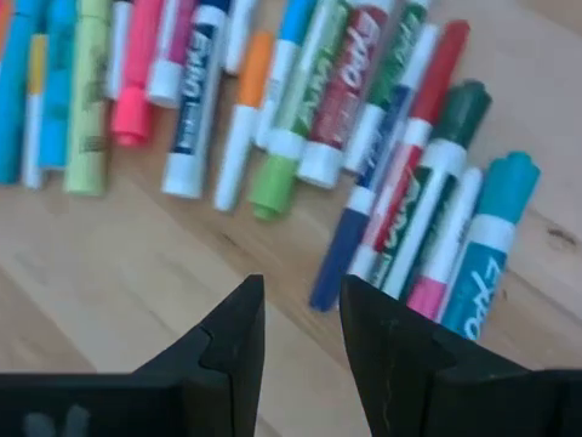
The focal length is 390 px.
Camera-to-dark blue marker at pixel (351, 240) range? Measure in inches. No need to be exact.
7 inches
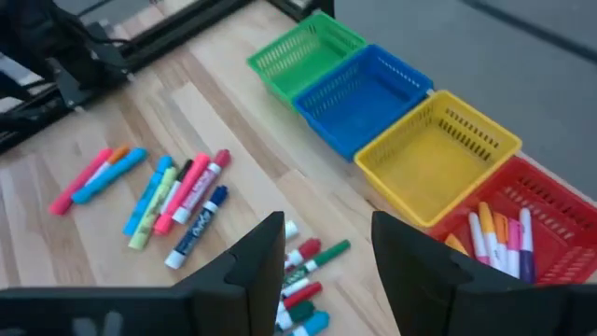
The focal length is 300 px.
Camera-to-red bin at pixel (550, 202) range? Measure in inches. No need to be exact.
13 inches
